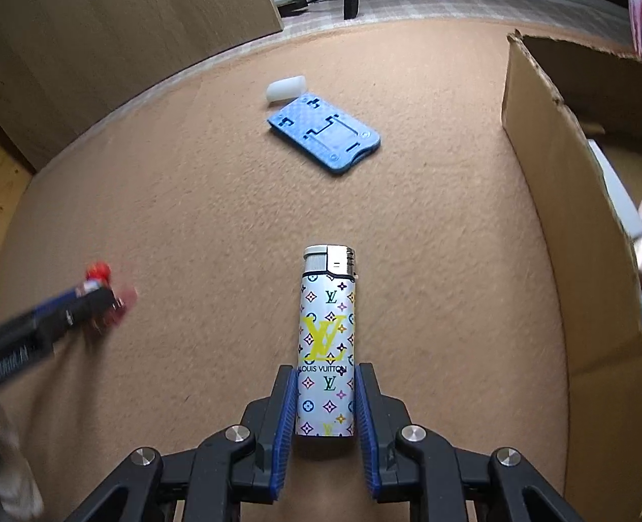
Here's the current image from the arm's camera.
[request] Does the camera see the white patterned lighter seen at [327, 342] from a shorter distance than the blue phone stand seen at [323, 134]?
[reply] Yes
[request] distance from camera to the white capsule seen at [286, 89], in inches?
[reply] 8.3
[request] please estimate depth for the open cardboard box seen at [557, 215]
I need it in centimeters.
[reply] 10.5
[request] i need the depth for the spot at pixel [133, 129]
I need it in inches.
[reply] 11.5
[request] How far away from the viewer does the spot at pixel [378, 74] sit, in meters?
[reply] 0.207
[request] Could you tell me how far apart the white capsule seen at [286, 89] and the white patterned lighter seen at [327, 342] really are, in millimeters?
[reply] 190
